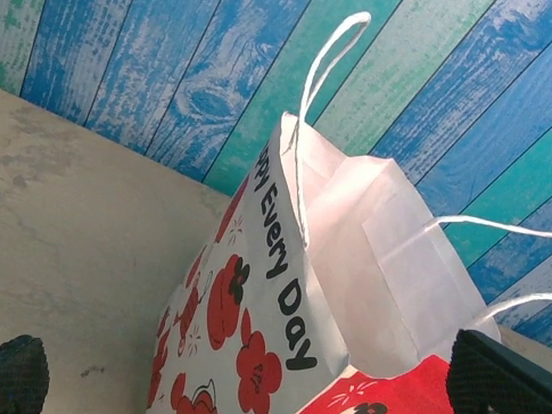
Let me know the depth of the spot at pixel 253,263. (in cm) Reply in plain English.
The spot at pixel 253,263 has a depth from the camera of 25.3 cm.
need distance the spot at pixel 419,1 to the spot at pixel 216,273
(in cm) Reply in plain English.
The actual distance between the spot at pixel 419,1 and the spot at pixel 216,273 is close to 43.5 cm.
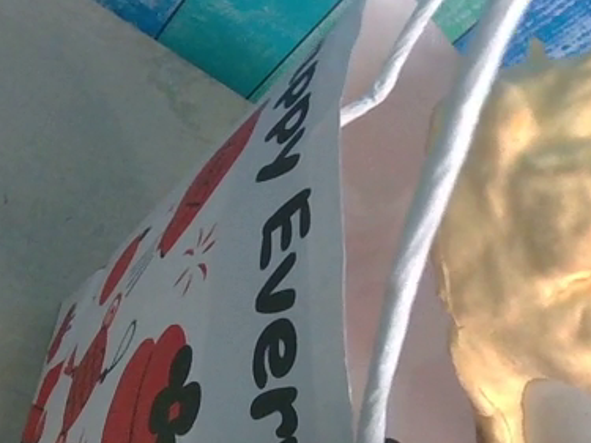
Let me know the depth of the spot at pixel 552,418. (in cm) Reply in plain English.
The spot at pixel 552,418 has a depth from the camera of 12.3 cm.
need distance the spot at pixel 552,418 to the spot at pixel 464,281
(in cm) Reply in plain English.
The actual distance between the spot at pixel 552,418 and the spot at pixel 464,281 is close to 3.3 cm.
